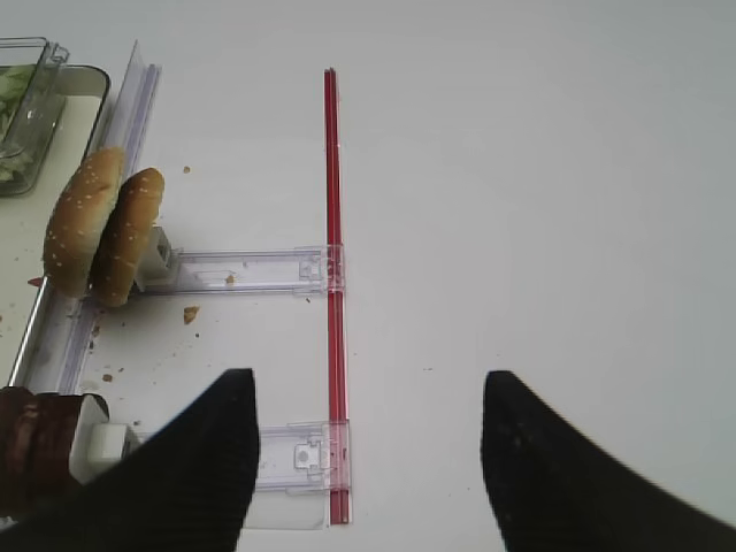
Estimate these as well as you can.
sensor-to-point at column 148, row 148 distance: 0.41 m
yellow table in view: Nope
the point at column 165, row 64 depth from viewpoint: 0.46 m
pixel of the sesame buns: column 100, row 223
